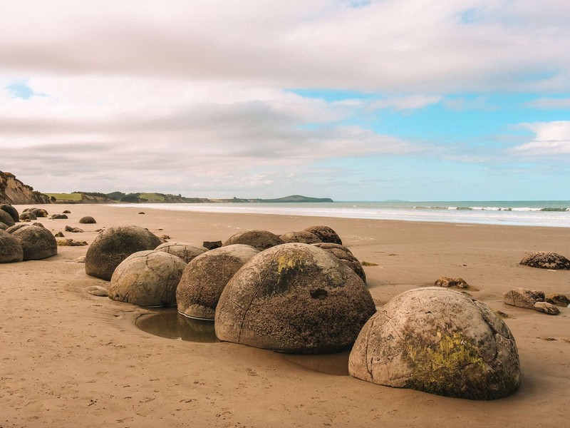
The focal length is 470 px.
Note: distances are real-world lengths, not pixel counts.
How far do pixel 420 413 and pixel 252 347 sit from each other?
2.44 m

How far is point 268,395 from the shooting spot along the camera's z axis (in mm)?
4315

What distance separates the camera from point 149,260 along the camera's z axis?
8.51 metres

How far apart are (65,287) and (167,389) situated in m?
5.59

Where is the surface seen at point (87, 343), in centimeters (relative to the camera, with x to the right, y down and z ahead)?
(-233, 153, 561)

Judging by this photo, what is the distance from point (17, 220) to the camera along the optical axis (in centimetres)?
2612

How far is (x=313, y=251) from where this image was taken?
19.8 ft

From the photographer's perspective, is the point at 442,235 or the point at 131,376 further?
the point at 442,235

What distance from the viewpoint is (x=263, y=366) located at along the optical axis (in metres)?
5.22

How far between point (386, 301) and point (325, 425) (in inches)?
205

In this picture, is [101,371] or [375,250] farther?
[375,250]

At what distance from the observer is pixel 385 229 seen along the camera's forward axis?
982 inches

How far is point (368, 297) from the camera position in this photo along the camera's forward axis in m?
6.07

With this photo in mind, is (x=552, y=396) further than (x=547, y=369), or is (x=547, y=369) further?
(x=547, y=369)

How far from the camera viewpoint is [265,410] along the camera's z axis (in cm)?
395

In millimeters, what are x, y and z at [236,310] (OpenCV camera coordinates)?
(-617, 1225, 5975)

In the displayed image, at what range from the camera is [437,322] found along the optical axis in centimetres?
437

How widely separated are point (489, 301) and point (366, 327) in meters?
4.84

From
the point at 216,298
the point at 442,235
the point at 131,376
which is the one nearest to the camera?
the point at 131,376

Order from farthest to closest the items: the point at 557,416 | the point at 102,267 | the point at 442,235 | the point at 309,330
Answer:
the point at 442,235 → the point at 102,267 → the point at 309,330 → the point at 557,416

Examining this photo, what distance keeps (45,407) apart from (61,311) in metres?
3.60

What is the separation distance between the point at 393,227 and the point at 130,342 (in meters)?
21.6

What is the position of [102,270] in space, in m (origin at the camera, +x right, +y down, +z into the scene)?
(-3.91, 1.21, 10.13)
